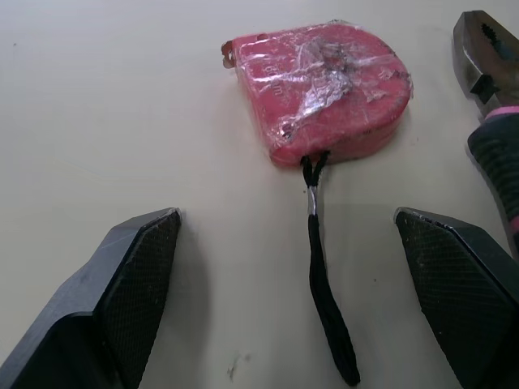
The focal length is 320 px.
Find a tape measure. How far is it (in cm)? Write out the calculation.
Position in the image: (324, 80)
Edges: (250, 106), (410, 79)
Apparent size = sqrt((410 - 250)**2 + (106 - 79)**2) = 162 px
True size ~ 5.6 cm
Distance from the camera = focal length * true size / apparent size = 320 * 5.6 / 162 = 11.1 cm
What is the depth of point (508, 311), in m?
0.06
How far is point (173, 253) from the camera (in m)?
0.09
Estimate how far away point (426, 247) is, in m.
0.08
